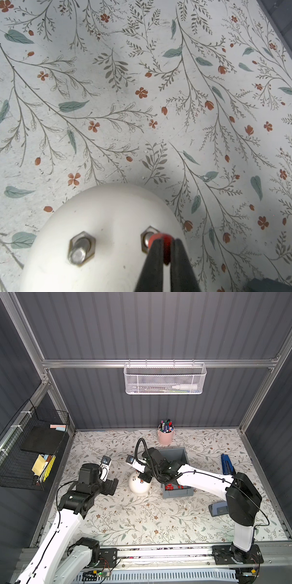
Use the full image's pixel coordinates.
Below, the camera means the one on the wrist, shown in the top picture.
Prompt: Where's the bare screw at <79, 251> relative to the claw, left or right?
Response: The bare screw at <79, 251>? left.

